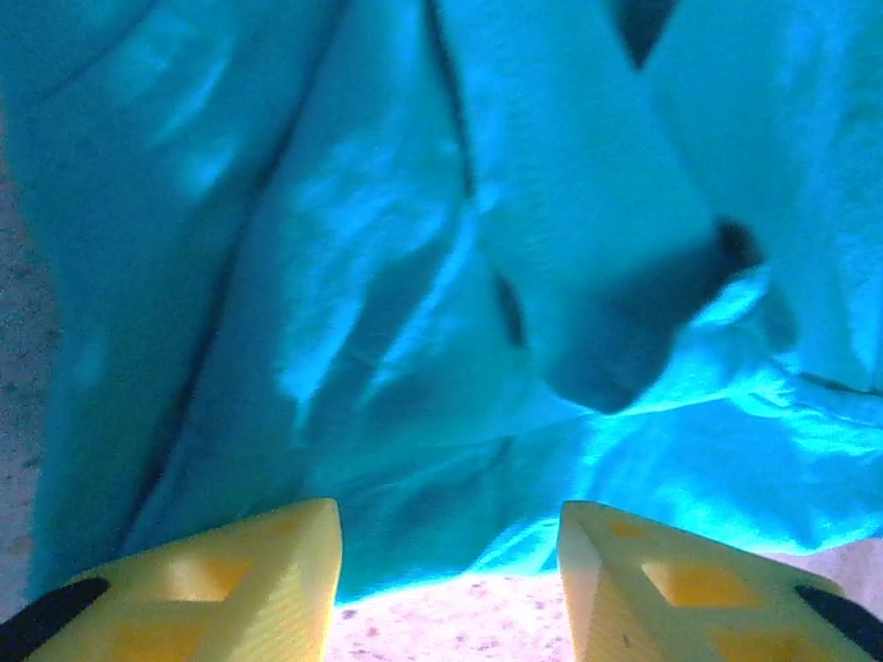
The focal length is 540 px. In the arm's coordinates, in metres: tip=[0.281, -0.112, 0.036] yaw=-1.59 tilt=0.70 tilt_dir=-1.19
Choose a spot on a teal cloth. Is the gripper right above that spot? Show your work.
Teal cloth: pixel (393, 258)
Where the gripper would land: (395, 487)
Offset right in the image ≈ -0.002 m
Offset up in the image ≈ 0.046 m
Image right, in the arm's axes = (cos(yaw), sin(yaw)) = (cos(-1.59), sin(-1.59)) = (-0.019, -1.000)
Image up, in the arm's axes = (-sin(yaw), cos(yaw)) = (1.000, -0.019)
Move = offset right × image right + offset up × image up = -0.002 × (-0.019, -1.000) + 0.046 × (1.000, -0.019) = (0.046, 0.001) m
Goal = tip + move = (0.281, -0.112) + (0.046, 0.001) = (0.327, -0.111) m
Distance to move = √(0.046² + 0.001²) = 0.046 m
Lined up (within 0.02 m)? 0.046 ≥ 0.02, so no
